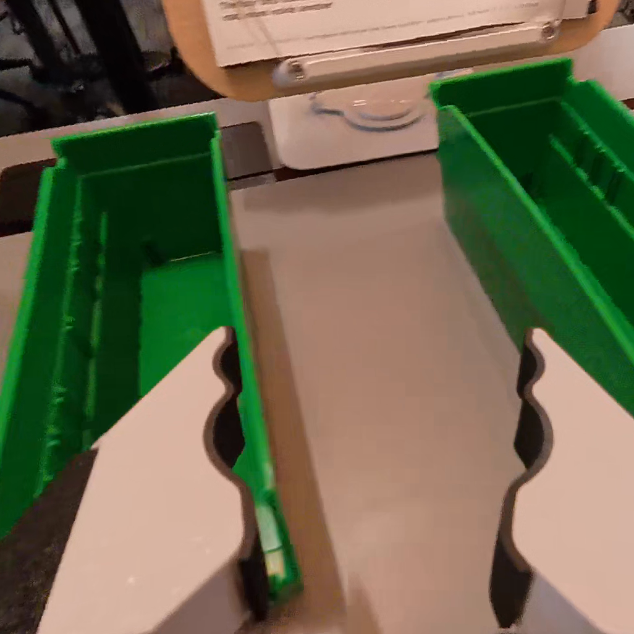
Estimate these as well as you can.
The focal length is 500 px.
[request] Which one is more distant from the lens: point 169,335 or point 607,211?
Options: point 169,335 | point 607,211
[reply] point 169,335
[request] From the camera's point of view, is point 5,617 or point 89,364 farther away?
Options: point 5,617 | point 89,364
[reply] point 89,364
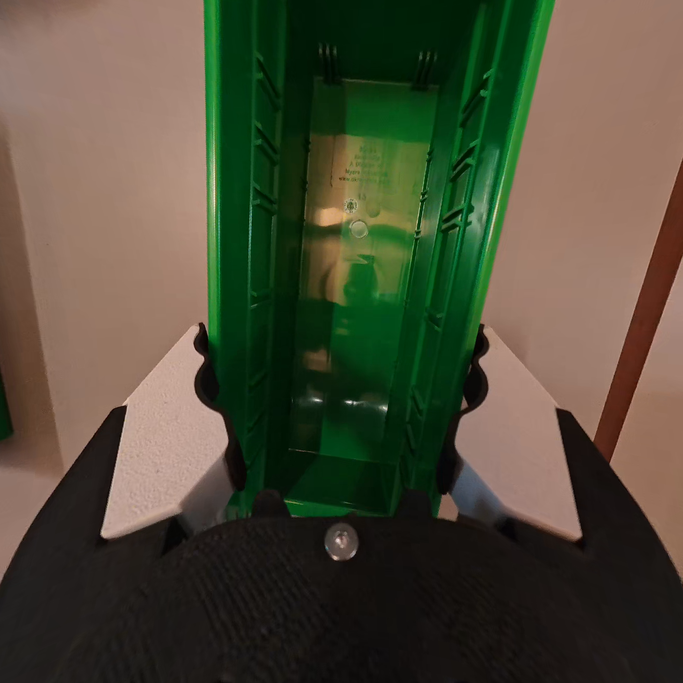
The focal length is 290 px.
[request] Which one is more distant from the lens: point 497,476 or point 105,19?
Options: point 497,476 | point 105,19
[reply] point 105,19
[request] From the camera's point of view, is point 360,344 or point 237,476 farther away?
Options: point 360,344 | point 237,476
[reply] point 360,344
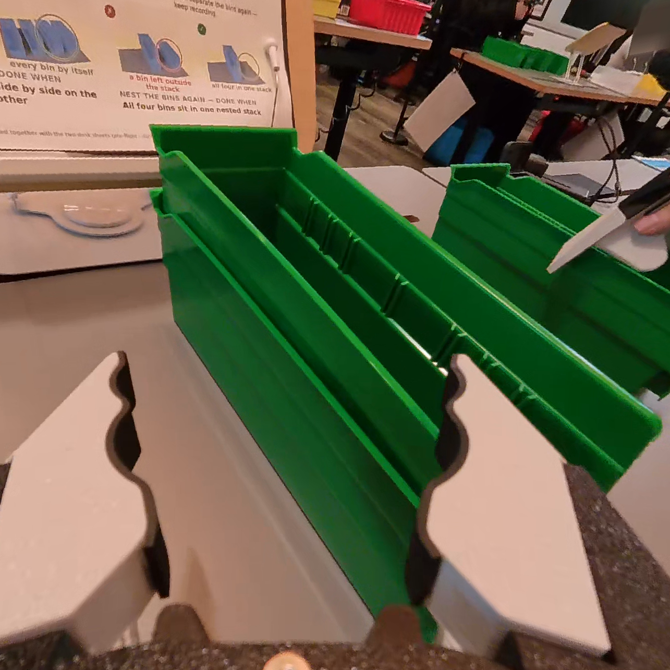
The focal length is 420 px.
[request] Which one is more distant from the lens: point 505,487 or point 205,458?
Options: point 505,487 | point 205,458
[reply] point 205,458
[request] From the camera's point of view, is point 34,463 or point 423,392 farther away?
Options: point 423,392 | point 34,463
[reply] point 423,392
